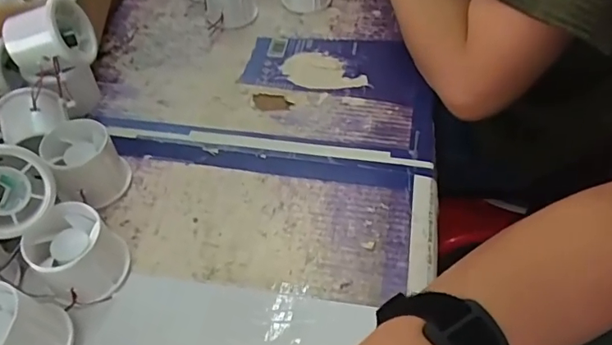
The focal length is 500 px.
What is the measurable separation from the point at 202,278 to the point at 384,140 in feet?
0.648

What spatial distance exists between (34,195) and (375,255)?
0.236 m

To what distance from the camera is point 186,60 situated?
0.520 metres

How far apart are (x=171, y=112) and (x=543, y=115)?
422mm

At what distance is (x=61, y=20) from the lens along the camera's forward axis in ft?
1.358

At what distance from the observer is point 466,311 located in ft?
0.776

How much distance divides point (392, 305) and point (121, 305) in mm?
196

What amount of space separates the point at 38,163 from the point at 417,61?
0.343 metres

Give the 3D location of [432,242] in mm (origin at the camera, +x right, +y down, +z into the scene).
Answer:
(95, 53, 377)

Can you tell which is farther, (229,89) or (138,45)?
(138,45)

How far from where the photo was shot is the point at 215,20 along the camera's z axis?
56.0cm

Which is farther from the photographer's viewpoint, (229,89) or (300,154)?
(229,89)

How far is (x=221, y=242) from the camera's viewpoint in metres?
0.378

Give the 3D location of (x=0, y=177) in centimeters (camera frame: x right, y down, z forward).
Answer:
(-19.5, 0.3, 32.0)

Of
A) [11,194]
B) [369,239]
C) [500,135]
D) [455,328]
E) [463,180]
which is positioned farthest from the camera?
[463,180]

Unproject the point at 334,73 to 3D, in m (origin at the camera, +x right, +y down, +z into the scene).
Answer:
(0.029, -0.100, 0.509)

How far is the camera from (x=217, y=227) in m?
0.387

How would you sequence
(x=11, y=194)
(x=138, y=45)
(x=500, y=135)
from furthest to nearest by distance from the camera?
(x=500, y=135)
(x=138, y=45)
(x=11, y=194)

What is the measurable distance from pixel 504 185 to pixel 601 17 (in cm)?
35.9

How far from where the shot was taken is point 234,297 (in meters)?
0.350

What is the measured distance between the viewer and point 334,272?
1.186 ft

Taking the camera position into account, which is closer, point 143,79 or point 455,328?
point 455,328

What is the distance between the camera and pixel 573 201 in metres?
0.306
